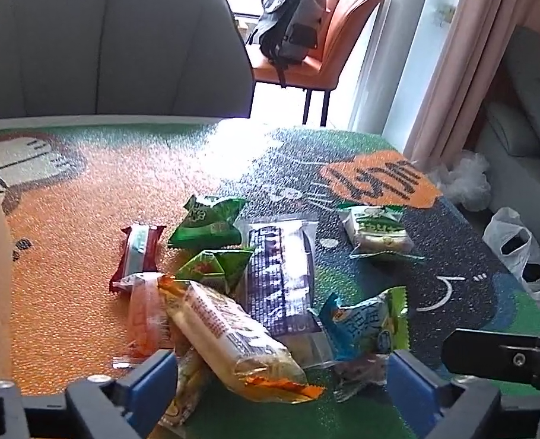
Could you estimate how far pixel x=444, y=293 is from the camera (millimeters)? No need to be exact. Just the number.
350
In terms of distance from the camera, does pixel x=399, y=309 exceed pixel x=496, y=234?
no
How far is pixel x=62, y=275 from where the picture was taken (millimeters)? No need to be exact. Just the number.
286
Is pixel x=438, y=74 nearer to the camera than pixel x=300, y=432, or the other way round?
pixel x=300, y=432
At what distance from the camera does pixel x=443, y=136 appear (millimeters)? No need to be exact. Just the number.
1875
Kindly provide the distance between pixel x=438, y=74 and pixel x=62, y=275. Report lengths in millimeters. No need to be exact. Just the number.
1824
